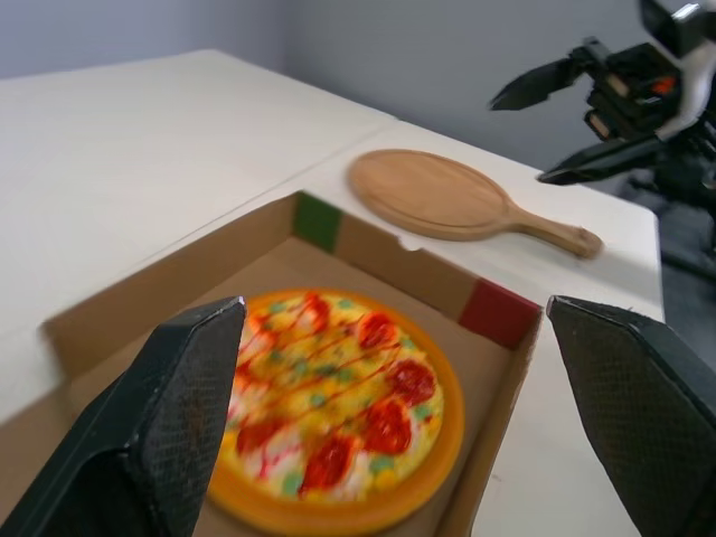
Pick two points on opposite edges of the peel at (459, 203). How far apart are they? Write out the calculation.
Physical size ≈ 28.9 cm
Opposite edges: (347, 171), (603, 245)
Apparent size = √((603 - 347)² + (245 - 171)²) = 266 px
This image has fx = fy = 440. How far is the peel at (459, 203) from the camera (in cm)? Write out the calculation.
Distance = focal length × physical size / apparent size = 440 × 28.9 / 266 = 47.8 cm
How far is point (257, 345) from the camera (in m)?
0.265
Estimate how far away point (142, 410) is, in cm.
5.9
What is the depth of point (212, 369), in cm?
8.0
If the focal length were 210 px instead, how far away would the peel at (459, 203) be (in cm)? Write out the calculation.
Distance = focal length × physical size / apparent size = 210 × 28.9 / 266 = 22.8 cm
